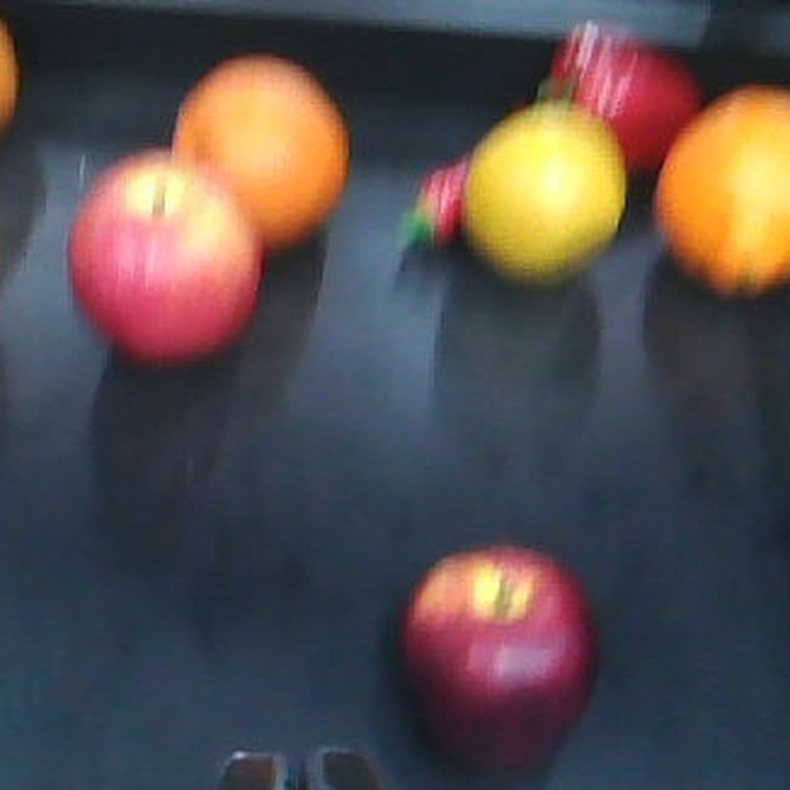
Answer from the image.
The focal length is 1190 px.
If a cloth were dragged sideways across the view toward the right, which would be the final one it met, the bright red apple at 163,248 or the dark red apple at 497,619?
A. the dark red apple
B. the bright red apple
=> A
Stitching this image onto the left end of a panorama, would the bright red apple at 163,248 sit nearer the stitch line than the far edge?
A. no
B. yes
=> A
